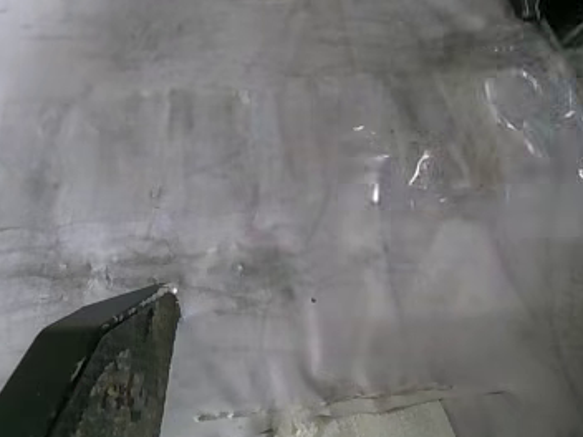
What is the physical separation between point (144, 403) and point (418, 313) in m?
0.047

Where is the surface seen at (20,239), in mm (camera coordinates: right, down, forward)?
(-49, 4, 124)

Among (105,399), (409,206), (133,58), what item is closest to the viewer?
(105,399)

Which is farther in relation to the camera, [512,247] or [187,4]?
[187,4]

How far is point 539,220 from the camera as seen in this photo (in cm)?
11.4

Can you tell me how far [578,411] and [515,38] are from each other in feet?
0.257

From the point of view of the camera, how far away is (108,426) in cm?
7.3

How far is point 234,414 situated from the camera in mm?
102

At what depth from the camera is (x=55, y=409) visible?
64 mm

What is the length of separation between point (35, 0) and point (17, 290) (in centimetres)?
8.6

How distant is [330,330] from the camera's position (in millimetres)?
110

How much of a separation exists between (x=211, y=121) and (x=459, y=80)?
53mm

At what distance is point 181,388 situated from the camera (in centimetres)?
10.5

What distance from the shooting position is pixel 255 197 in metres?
0.128

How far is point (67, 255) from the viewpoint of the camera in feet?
0.400

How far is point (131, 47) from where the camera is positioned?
0.520 feet

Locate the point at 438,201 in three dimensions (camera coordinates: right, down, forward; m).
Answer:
(0.027, -0.003, 0.119)

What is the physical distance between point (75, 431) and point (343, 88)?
9.4cm

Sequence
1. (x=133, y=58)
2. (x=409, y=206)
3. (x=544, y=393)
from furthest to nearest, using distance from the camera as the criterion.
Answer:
(x=133, y=58)
(x=409, y=206)
(x=544, y=393)

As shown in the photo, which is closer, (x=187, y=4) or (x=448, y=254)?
(x=448, y=254)

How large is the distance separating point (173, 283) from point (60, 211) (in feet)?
0.092

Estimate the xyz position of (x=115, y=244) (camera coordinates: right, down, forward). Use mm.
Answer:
(-32, 5, 123)
